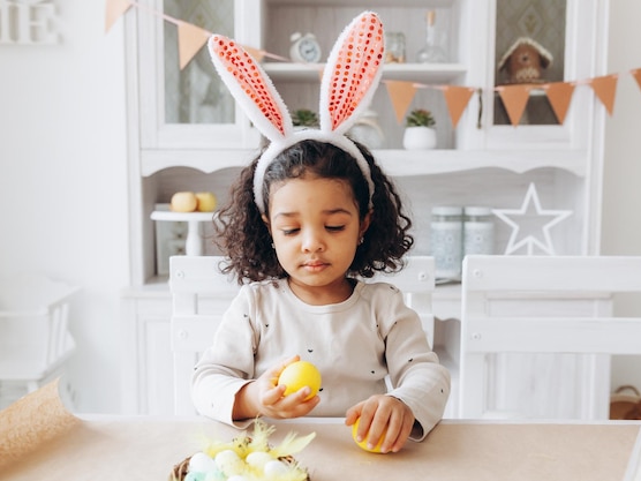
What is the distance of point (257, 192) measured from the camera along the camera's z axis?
935mm

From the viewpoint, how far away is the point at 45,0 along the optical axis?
2.20 metres

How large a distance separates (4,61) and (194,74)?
27.4 inches

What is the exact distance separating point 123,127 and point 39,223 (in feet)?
1.43

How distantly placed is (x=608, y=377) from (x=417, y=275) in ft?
3.81

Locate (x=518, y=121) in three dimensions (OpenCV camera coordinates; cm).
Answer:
(56, -34, 199)

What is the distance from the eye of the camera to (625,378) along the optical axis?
2.41m

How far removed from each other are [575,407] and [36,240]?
5.84 feet

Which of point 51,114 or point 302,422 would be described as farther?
point 51,114

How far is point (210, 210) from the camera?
2070 millimetres

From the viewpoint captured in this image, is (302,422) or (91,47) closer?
(302,422)

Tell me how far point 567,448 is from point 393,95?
1437 mm

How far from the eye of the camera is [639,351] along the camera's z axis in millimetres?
1092

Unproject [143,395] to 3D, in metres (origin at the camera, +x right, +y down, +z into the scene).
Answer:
(-0.50, 0.44, 1.98)

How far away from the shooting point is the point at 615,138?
2.28 m

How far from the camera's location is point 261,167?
91 centimetres

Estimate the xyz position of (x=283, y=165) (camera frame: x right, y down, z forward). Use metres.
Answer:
(-0.05, -0.09, 0.87)

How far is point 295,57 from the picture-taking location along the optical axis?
205cm

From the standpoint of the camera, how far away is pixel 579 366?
79.1 inches

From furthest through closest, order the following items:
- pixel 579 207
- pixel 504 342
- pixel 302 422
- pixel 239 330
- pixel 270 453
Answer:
pixel 579 207 → pixel 504 342 → pixel 239 330 → pixel 302 422 → pixel 270 453

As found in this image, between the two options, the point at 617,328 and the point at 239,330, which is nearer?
the point at 239,330

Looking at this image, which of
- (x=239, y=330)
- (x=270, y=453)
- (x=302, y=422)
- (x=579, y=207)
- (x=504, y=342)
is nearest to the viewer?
(x=270, y=453)

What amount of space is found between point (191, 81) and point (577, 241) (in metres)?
1.22
